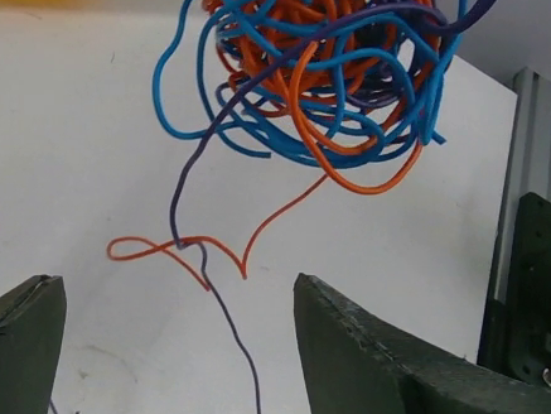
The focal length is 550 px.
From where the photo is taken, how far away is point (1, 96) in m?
0.349

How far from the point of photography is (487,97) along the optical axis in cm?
60.9

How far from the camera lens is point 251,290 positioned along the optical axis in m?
0.361

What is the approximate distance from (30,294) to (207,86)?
343 mm

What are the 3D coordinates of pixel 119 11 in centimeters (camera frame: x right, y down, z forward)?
(-13.1, -16.3, 43.9)

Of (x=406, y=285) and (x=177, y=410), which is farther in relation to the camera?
(x=406, y=285)

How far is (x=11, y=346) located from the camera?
0.318 feet

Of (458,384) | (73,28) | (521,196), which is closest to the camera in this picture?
(458,384)

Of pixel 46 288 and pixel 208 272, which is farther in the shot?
pixel 208 272

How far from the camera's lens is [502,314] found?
0.456m

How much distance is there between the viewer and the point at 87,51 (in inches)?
15.87

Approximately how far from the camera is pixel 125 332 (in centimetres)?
30.8

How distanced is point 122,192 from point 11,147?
0.258 feet

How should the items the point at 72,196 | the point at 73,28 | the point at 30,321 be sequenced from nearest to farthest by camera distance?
the point at 30,321 → the point at 72,196 → the point at 73,28

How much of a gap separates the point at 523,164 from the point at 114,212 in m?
0.416

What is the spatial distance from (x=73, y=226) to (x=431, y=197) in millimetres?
304

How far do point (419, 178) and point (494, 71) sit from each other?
0.910 ft

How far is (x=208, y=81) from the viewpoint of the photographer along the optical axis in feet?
1.446

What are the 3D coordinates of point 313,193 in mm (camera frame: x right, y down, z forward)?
(27, -10, 429)

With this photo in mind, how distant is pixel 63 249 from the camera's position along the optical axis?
315 mm

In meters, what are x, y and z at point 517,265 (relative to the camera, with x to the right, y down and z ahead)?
(0.197, 0.049, 0.484)

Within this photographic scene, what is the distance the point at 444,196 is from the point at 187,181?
0.235 m
